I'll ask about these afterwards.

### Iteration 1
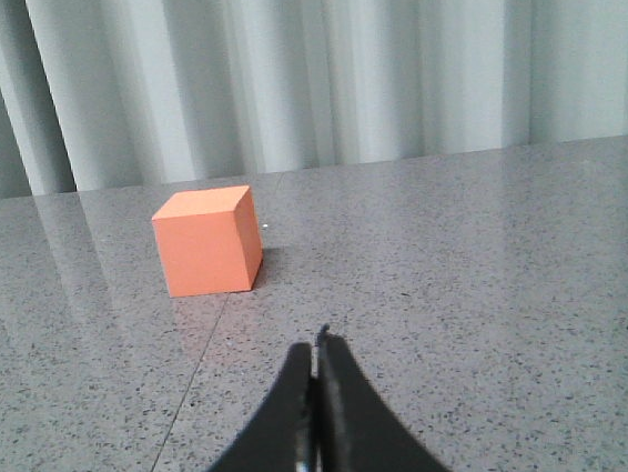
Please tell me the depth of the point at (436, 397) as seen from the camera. I'd estimate 26.4 cm.

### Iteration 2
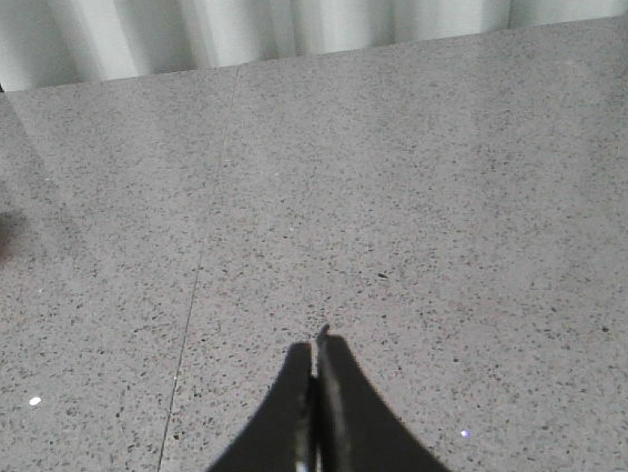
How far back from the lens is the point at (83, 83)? It's roughly 63.1 cm from the lens.
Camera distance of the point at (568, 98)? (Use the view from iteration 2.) Approximately 48.8 cm.
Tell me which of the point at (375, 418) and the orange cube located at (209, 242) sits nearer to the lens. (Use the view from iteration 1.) That would be the point at (375, 418).
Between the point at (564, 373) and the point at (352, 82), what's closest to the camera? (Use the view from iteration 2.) The point at (564, 373) is nearer.
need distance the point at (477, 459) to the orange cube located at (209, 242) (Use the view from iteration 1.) Roughly 22.7 cm in a straight line.
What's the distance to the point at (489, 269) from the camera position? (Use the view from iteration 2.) 34.4 cm from the camera.
